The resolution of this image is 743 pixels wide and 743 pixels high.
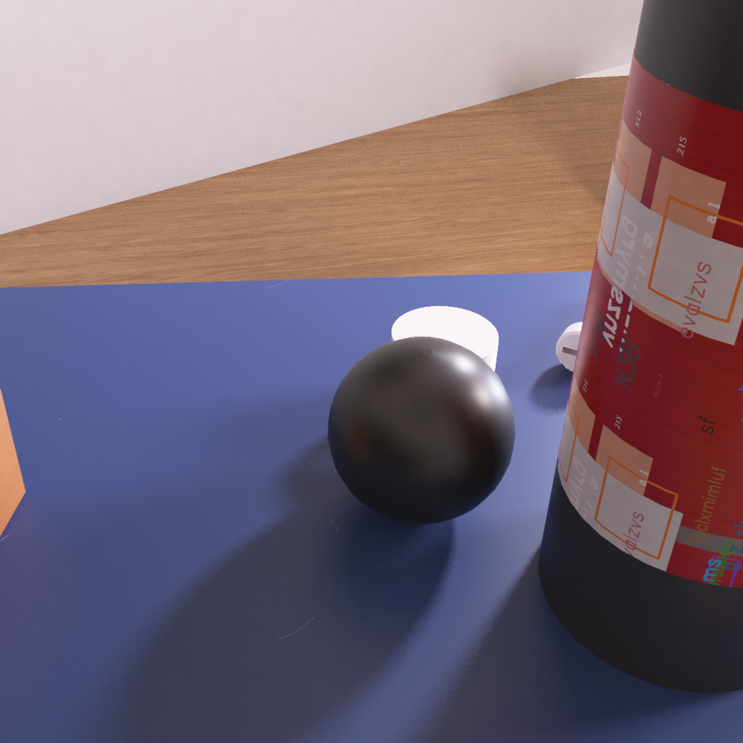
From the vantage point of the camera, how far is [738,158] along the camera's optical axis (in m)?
0.169

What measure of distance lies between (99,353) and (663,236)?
0.241 metres

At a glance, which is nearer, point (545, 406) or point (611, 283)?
point (611, 283)

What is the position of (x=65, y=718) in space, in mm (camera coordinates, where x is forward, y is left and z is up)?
(231, 76, -86)

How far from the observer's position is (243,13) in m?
3.732

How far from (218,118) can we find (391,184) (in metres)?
0.775

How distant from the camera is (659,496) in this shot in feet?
0.700

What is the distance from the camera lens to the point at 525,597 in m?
0.267

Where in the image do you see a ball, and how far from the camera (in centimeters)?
[421,430], 25.5 centimeters

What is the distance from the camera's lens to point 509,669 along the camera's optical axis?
0.810 ft

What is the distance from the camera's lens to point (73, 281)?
127.15 inches

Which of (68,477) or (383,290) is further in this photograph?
(383,290)

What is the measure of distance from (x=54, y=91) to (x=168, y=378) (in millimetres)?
3375

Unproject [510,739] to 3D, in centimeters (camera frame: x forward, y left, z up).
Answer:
(23.0, -3.4, -9.1)

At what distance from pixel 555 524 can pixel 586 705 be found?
1.85 inches

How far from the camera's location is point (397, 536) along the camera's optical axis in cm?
28.6

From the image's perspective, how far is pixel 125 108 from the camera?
3593 mm

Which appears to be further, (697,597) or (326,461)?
(326,461)
